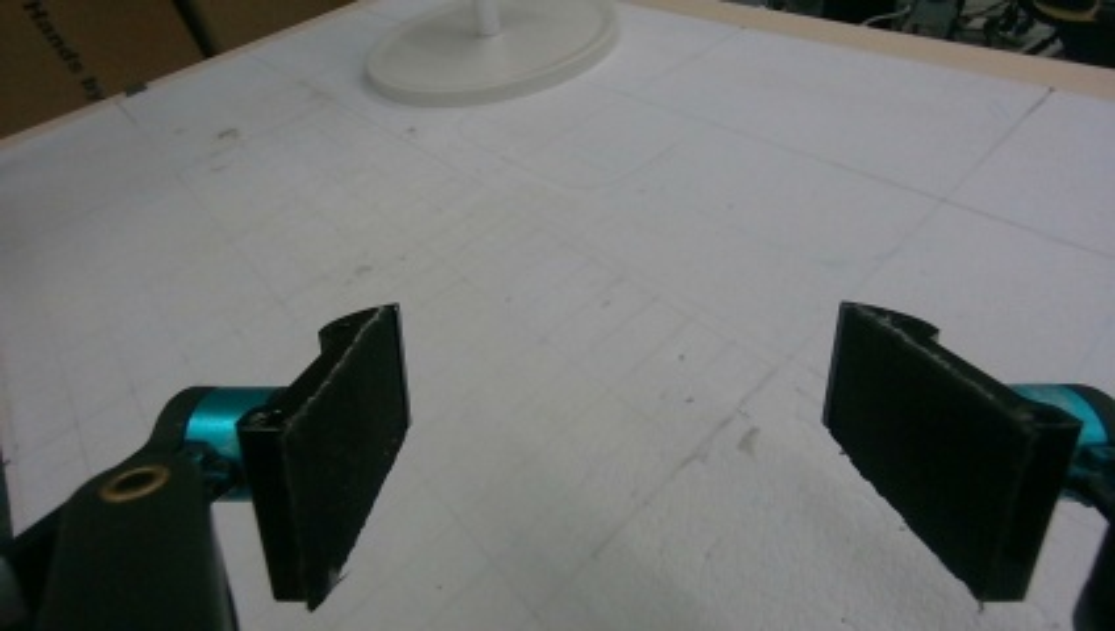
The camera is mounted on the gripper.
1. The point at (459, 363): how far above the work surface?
0.0 cm
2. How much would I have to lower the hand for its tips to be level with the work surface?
8.7 cm
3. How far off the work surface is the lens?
17.2 cm
